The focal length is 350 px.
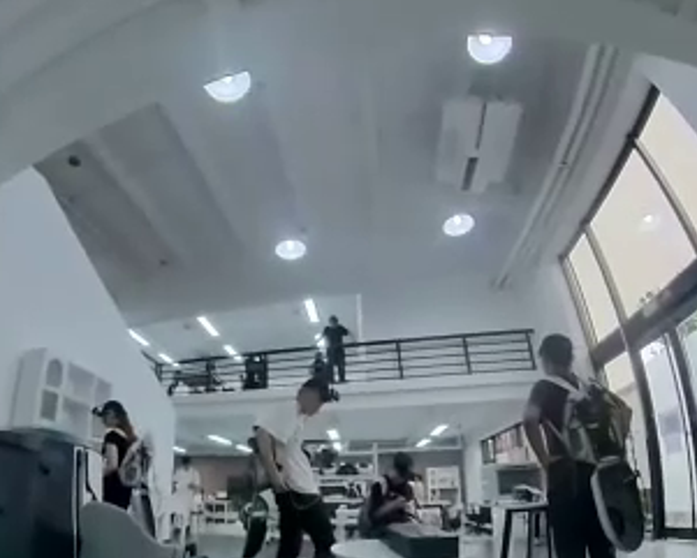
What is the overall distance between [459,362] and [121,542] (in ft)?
20.605

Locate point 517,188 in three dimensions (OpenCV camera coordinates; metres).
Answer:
(2.708, -1.491, 5.968)

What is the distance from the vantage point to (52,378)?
1.930 metres

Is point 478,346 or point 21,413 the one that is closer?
point 21,413

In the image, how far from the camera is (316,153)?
5.457 meters

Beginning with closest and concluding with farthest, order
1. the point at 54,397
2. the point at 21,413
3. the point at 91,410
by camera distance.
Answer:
the point at 21,413 < the point at 54,397 < the point at 91,410

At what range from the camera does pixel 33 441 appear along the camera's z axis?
32.75 inches

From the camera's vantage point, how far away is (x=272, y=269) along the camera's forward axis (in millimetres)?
6811

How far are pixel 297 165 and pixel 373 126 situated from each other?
49.35 inches

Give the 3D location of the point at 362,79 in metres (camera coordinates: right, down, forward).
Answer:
(0.296, -2.561, 4.680)

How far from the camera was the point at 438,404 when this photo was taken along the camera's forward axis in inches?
234.75

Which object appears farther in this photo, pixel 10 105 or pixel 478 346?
pixel 478 346

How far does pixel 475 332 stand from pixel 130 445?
621.1 centimetres

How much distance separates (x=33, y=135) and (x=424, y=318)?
21.357 ft

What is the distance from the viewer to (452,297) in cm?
711.3

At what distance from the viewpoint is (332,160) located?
5.581 metres

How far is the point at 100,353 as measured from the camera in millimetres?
2886

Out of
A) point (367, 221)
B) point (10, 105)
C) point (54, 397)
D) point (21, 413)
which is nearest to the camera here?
point (10, 105)

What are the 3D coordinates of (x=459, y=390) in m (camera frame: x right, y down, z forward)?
(1.970, 1.788, 6.054)

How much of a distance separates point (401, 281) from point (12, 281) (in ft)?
21.335

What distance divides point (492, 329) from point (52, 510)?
7.074 meters

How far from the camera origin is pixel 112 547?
0.764 m

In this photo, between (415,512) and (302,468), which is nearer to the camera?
(302,468)
